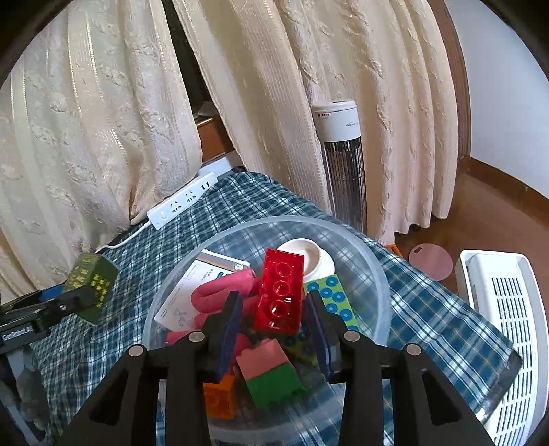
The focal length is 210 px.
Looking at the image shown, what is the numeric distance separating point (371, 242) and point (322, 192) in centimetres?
33.7

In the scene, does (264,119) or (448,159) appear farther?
(448,159)

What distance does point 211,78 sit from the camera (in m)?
0.383

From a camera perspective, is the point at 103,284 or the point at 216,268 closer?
the point at 103,284

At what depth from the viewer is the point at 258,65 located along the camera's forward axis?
0.343 m

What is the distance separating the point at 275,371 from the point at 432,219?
4.884 ft

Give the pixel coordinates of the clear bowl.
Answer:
[372, 271]

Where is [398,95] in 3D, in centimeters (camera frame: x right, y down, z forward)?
(48.5, -57.7, 58.2)

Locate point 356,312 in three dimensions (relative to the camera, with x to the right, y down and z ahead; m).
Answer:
(0.067, 0.059, 0.161)

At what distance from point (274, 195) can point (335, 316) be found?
0.983 ft

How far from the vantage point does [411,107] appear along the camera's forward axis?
2.034 feet

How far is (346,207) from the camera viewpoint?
2.111 ft

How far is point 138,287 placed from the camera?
0.919ft

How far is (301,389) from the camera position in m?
0.106

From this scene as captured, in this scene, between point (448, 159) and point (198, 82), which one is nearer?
point (198, 82)

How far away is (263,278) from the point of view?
0.502 feet

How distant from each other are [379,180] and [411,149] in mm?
283

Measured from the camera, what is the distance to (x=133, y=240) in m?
0.428
